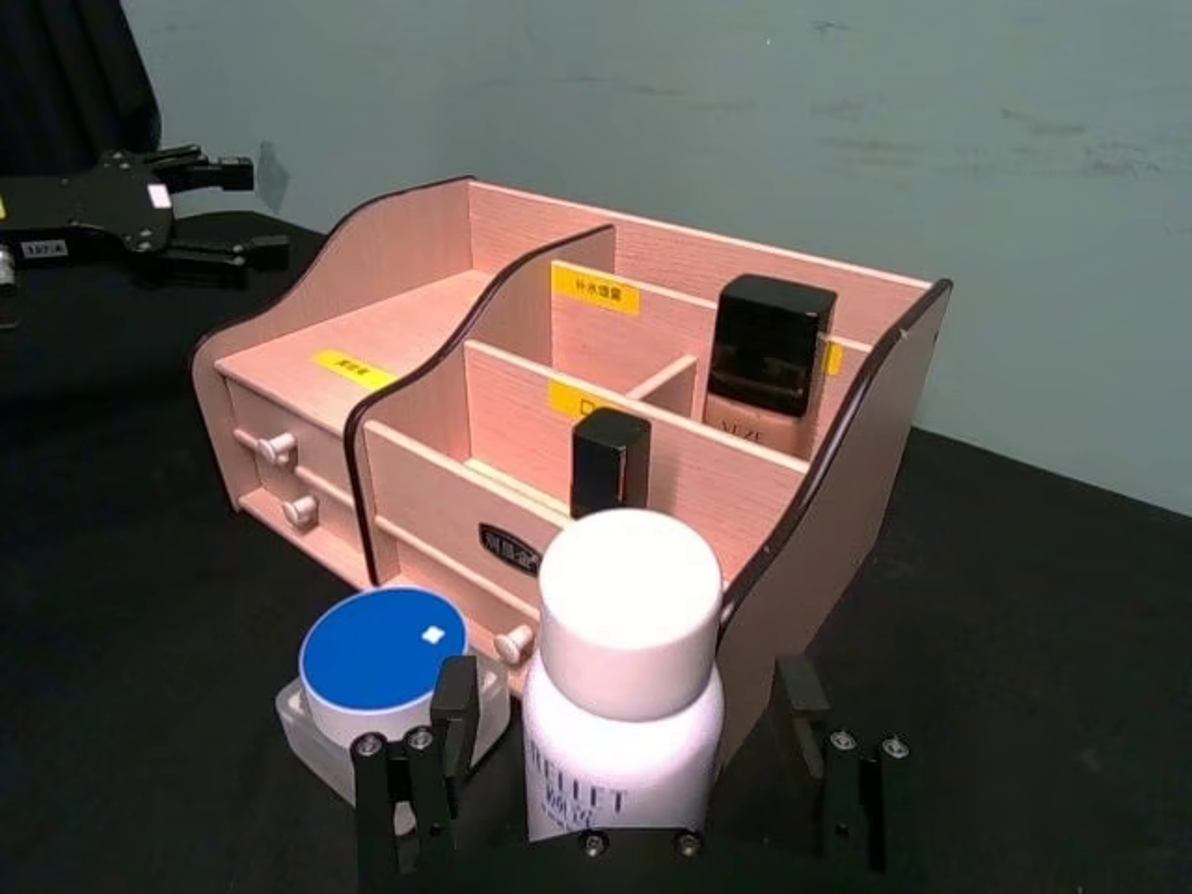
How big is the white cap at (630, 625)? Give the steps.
True size ≈ 4.0 cm
Opposite edges: (630, 509), (630, 719)
Size in the image = 719 - 509 = 210 px
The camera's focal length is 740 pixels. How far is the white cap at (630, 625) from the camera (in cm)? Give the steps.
Distance from the camera = focal length · true size / size in the image = 740 · 4.0 / 210 = 14.1 cm
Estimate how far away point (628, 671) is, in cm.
13.0
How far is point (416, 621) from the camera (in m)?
0.25
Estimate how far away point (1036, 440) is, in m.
0.45
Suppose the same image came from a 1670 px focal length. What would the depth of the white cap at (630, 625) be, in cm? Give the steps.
Distance from the camera = focal length · true size / size in the image = 1670 · 4.0 / 210 = 31.8 cm
